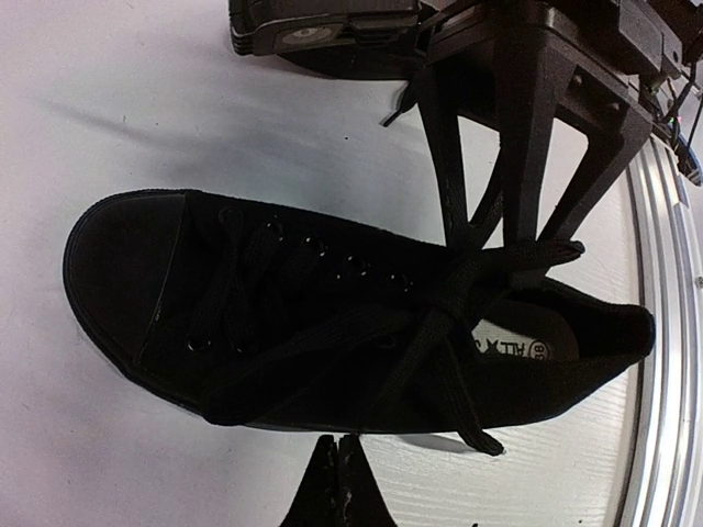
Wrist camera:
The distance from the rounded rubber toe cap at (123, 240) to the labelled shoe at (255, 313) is 2.3 inches.
